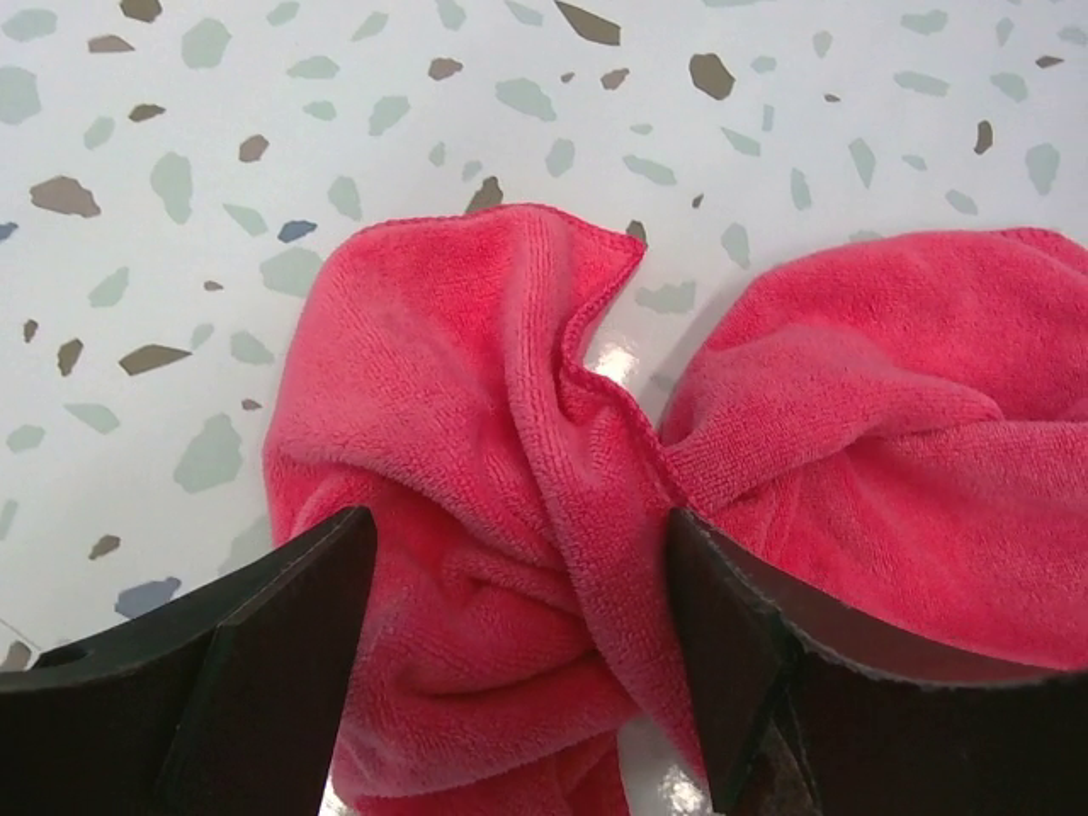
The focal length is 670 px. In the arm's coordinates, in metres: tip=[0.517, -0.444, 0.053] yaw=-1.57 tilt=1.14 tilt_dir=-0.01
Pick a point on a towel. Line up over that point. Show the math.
Towel: pixel (878, 420)
Spot straight below the gripper: (518, 522)
Gap right in the picture ≈ 0.087 m
Gap up in the picture ≈ 0.024 m
Picture right, in the arm's axes = (cos(yaw), sin(yaw)) = (cos(-1.57), sin(-1.57)) = (0.001, -1.000)
Picture up, in the arm's axes = (-sin(yaw), cos(yaw)) = (1.000, 0.001)
Move = gap right × picture right + gap up × picture up = 0.087 × (0.001, -1.000) + 0.024 × (1.000, 0.001) = (0.024, -0.087) m
Goal = tip + move = (0.517, -0.444) + (0.024, -0.087) = (0.541, -0.531) m
Distance to move = √(0.024² + (-0.087)²) = 0.090 m
Already lined up (within 0.02 m)? 0.090 ≥ 0.02, so no
